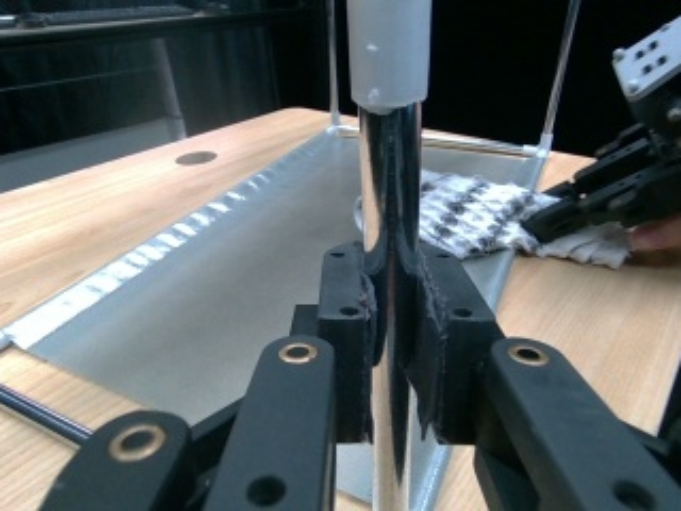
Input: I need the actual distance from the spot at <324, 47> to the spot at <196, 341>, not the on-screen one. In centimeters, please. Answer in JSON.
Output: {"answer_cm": 137.9}
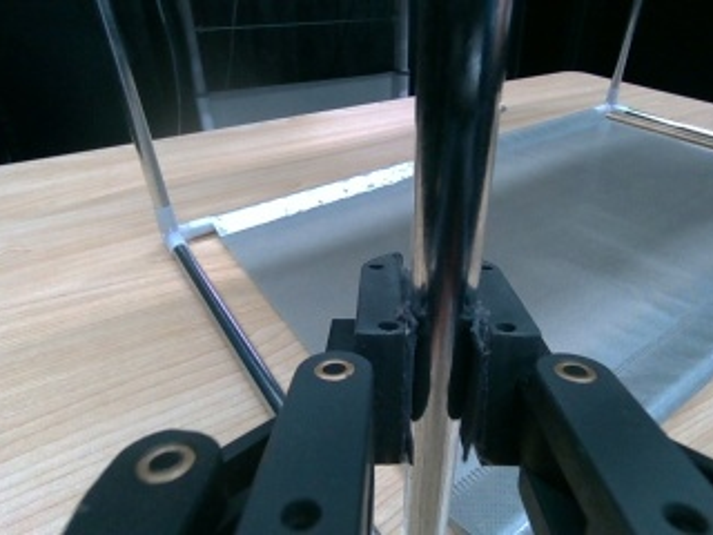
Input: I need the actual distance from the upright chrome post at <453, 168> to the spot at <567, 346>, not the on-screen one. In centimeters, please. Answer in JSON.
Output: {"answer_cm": 19.4}
